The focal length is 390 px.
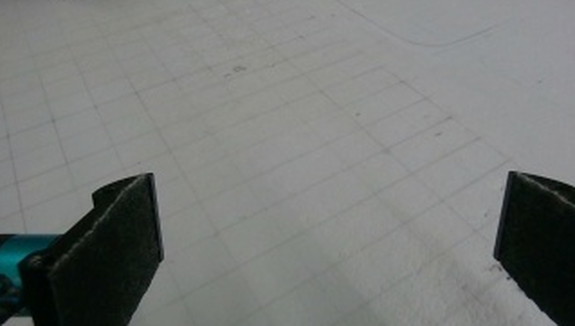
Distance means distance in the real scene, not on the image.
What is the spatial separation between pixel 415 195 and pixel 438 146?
0.04 meters

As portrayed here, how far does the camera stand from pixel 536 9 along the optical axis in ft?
1.00

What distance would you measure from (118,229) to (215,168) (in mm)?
114

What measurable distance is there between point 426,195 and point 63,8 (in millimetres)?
311

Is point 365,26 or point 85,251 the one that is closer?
point 85,251

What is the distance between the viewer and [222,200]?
0.592 ft

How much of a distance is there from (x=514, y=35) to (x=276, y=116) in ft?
0.62

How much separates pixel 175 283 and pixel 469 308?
0.11 m

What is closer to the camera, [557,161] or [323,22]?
[557,161]

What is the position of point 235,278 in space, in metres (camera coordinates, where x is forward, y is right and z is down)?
(0.153, -0.021, 0.046)

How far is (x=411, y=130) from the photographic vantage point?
212 mm

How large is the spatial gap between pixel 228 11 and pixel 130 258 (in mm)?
263

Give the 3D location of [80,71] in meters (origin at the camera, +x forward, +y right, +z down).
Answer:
(0.255, -0.134, -0.060)

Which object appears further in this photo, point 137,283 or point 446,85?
point 446,85

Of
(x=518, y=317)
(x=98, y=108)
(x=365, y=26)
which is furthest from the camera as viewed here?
(x=365, y=26)

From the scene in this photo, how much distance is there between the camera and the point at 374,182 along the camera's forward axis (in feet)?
0.61

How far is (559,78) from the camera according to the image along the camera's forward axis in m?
0.24

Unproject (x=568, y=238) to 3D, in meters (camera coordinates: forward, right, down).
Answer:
(0.071, 0.051, 0.014)

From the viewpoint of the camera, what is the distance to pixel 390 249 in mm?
162

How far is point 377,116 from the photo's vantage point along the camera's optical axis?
0.721 ft

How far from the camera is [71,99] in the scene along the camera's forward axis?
0.23 m

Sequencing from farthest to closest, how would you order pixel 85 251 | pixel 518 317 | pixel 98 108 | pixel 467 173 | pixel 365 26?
1. pixel 365 26
2. pixel 98 108
3. pixel 467 173
4. pixel 518 317
5. pixel 85 251

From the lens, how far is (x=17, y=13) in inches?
12.18
